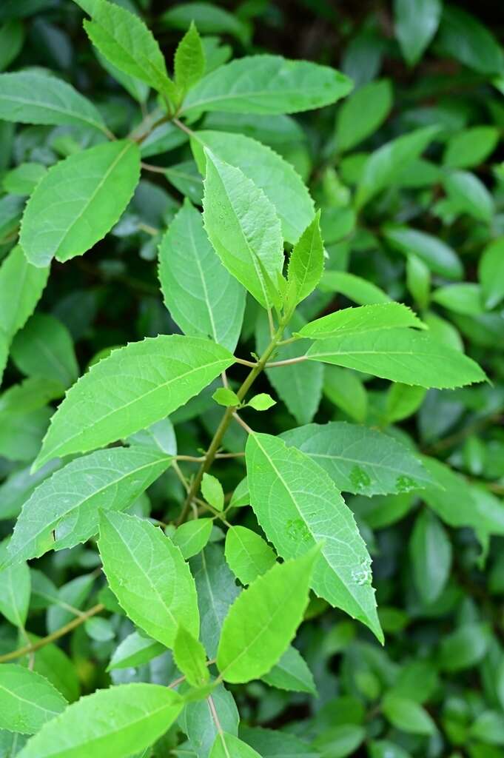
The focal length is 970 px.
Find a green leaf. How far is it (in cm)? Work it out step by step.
Pixel: (311, 524)
Endpoints: (253, 434), (382, 637)
Apparent size = √((382 − 253)² + (637 − 434)²) = 241 px
Physical size ≈ 10.6 cm
Distance = focal length × physical size / apparent size = 970 × 10.6 / 241 = 42.7 cm
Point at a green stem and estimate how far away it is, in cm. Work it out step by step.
Pixel: (227, 420)
Endpoints: (177, 522), (283, 319)
Apparent size = √((283 − 177)² + (522 − 319)²) = 229 px
Physical size ≈ 10.9 cm
Distance = focal length × physical size / apparent size = 970 × 10.9 / 229 = 46.2 cm
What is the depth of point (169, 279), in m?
0.500
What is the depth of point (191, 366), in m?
0.434
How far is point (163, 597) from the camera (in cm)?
42.8
